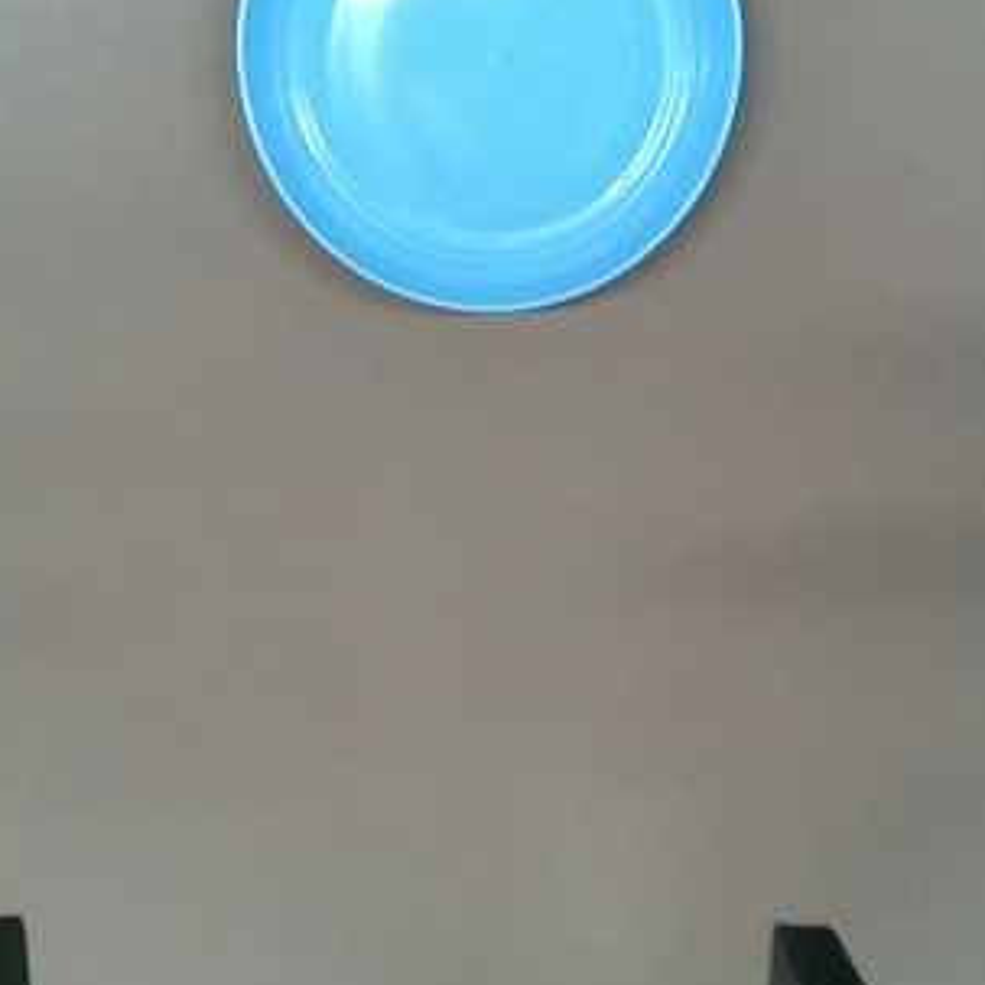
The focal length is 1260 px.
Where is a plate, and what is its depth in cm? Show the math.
Location: (492, 24)
Edges: (238, 45), (742, 45)
Size in pixels = 742 - 238 = 504 px
Real size ≈ 19.9 cm
Distance = focal length * real size / size in pixels = 1260 * 19.9 / 504 = 49.8 cm
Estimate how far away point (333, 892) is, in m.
0.64
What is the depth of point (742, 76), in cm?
51.2
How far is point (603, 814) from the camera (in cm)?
62.5
